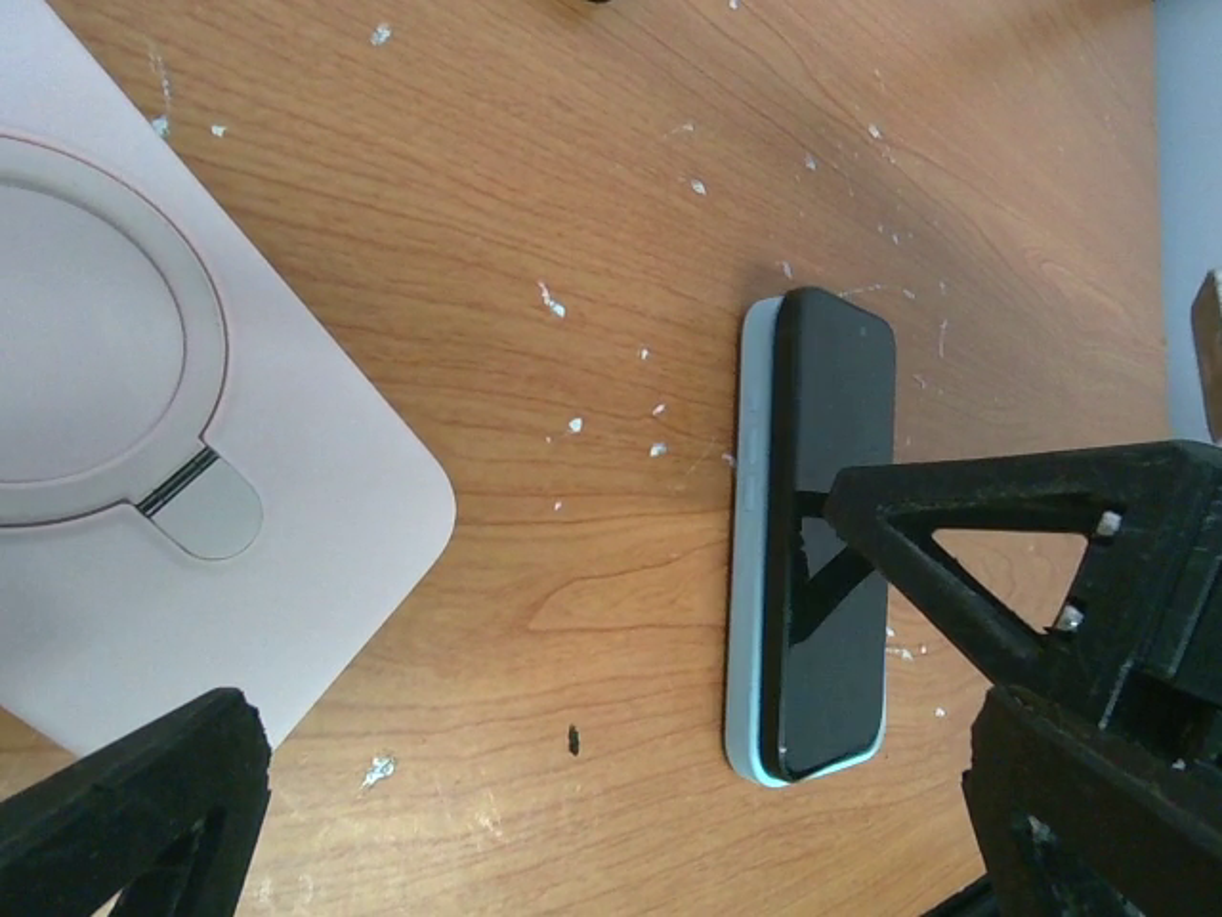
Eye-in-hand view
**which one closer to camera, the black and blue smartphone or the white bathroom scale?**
The white bathroom scale.

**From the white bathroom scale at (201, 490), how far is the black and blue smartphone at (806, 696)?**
About 6.8 inches.

